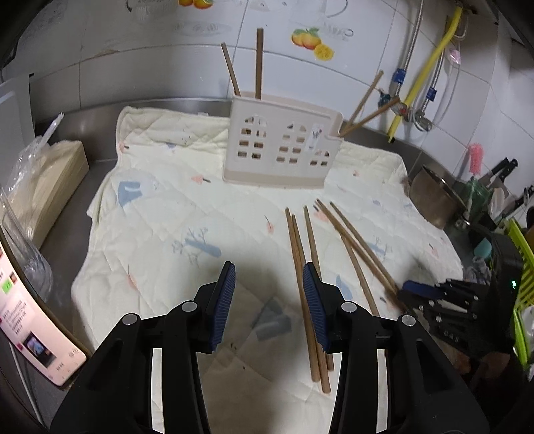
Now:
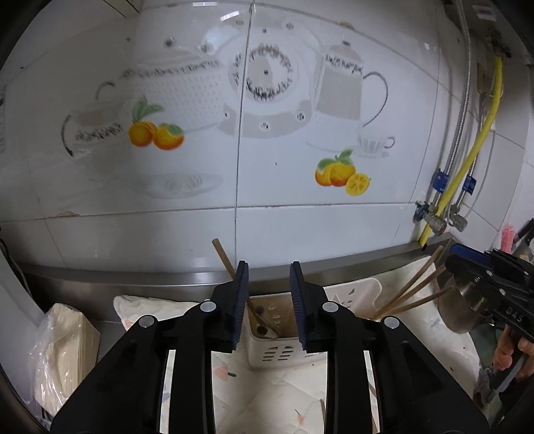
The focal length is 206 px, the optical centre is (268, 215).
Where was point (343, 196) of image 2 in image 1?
[312, 57]
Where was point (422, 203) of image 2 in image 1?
[385, 93]
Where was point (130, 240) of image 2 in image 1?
[152, 67]
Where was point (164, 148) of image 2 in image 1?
[199, 7]
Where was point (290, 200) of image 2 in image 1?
[273, 49]
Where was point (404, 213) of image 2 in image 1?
[368, 95]
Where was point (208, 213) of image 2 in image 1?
[216, 48]
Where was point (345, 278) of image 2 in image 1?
hidden
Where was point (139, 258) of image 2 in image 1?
[153, 83]
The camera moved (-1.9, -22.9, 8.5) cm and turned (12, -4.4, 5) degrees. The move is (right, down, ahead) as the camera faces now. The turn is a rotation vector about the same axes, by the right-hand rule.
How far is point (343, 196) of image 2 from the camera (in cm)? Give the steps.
Match in image 1: (312, 57)
Lens distortion: too large to triangulate
Depth ~ 29.0 cm
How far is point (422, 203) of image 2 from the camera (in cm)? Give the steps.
Match in image 1: (385, 93)
Lens distortion: too large to triangulate
Depth ~ 34.5 cm
